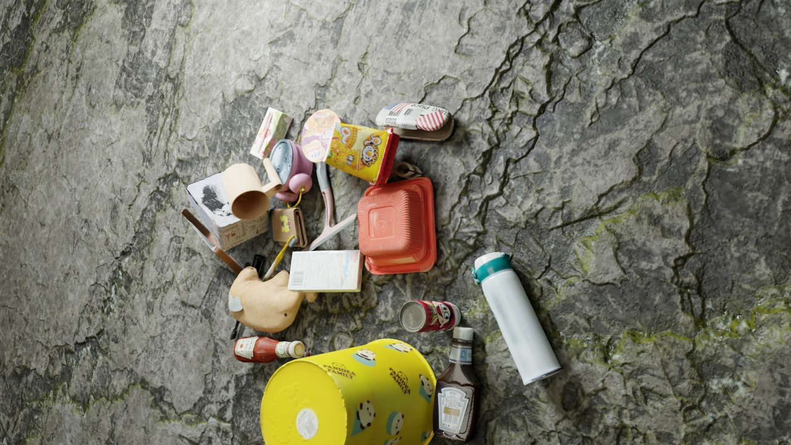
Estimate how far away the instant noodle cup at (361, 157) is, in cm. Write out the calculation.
Edge pixels: (330, 141), (394, 160)
True span ≈ 12.9 cm
Span in the image = √((394 - 330)² + (160 - 141)²) = 67 px
Focal length ≈ 570 px
Distance = focal length × true span / span in the image = 570 × 12.9 / 67 = 109.7 cm
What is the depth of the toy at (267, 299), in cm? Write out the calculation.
Edge pixels: (228, 296), (316, 296)
True span ≈ 19.5 cm
Span in the image = 316 - 228 = 88 px
Distance = focal length × true span / span in the image = 570 × 19.5 / 88 = 126.3 cm
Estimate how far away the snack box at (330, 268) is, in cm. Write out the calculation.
Edge pixels: (289, 271), (361, 271)
True span ≈ 15.0 cm
Span in the image = 361 - 289 = 72 px
Distance = focal length × true span / span in the image = 570 × 15.0 / 72 = 118.8 cm
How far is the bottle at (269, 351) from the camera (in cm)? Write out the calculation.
Edge pixels: (233, 349), (305, 349)
True span ≈ 15.8 cm
Span in the image = 305 - 233 = 72 px
Distance = focal length × true span / span in the image = 570 × 15.8 / 72 = 125.1 cm
